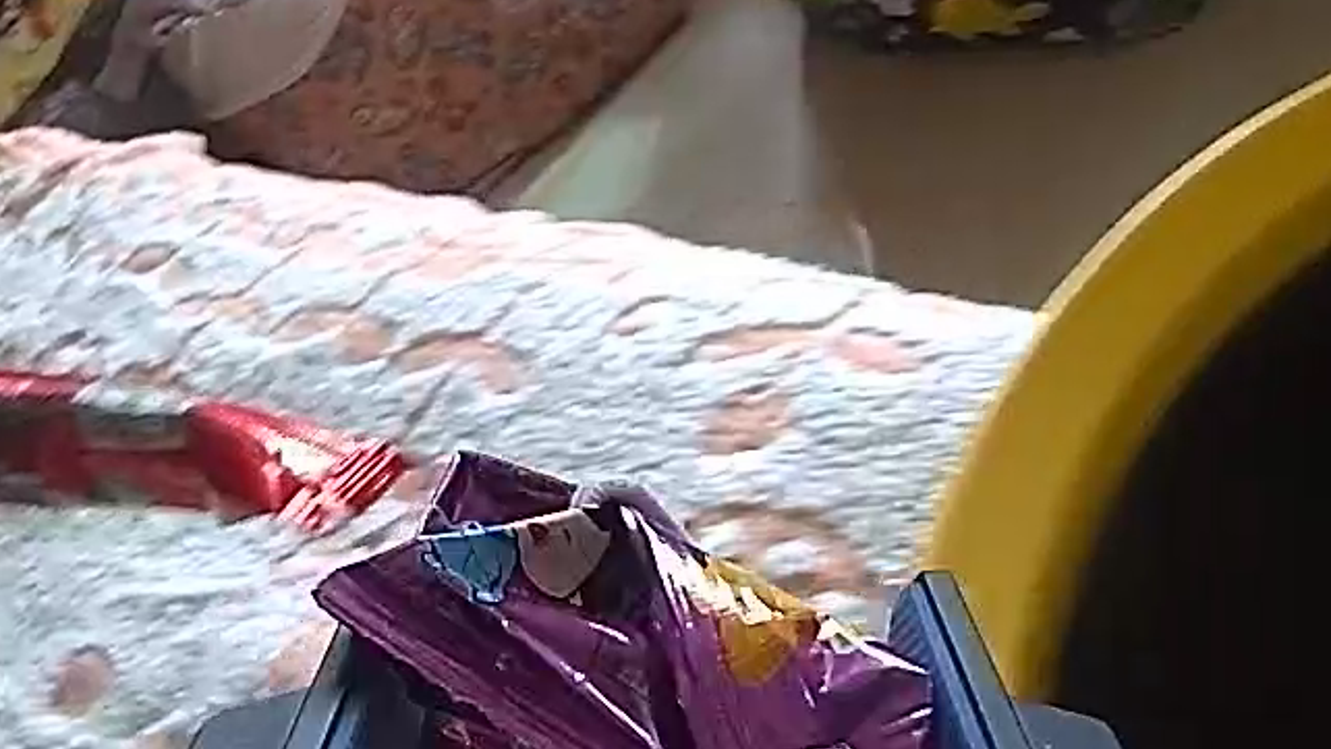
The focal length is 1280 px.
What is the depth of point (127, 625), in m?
0.316
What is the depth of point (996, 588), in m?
0.176
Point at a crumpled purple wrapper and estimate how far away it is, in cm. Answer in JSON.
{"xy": [649, 652], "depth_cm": 10.4}
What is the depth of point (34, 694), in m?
0.312
